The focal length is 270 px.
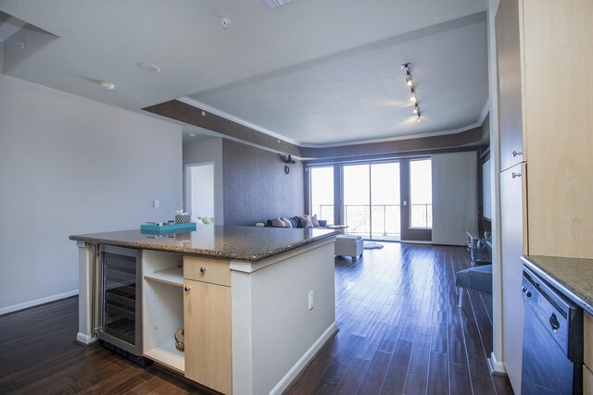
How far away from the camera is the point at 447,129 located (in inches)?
252

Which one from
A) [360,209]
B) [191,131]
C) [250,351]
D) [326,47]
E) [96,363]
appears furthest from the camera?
[360,209]

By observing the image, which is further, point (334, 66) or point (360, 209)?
point (360, 209)

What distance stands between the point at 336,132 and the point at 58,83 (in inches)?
204

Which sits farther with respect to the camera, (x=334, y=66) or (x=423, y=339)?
(x=334, y=66)

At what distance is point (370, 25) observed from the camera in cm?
214

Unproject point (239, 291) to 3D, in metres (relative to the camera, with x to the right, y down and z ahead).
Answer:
(-0.30, 0.50, 1.45)

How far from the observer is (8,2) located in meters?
1.84

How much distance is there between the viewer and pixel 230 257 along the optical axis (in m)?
1.44

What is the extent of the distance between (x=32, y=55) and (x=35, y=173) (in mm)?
1288

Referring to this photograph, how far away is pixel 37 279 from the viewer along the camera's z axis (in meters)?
3.11

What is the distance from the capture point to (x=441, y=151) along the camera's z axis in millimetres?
6887

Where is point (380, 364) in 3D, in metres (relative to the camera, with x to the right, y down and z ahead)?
(0.61, 1.21, 1.97)

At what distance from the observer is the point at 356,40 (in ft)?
7.67

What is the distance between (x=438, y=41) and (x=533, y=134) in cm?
204

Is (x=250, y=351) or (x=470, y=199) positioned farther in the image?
(x=470, y=199)

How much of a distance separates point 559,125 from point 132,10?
8.85 ft

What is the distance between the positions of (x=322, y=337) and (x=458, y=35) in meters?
3.13

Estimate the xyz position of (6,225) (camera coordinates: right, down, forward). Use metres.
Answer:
(-3.08, 0.29, 2.88)

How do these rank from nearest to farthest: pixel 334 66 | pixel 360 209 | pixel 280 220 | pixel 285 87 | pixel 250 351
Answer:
pixel 250 351 → pixel 334 66 → pixel 285 87 → pixel 280 220 → pixel 360 209

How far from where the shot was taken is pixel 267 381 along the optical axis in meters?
1.55

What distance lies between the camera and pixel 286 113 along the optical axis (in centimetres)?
518

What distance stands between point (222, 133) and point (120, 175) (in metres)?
1.93
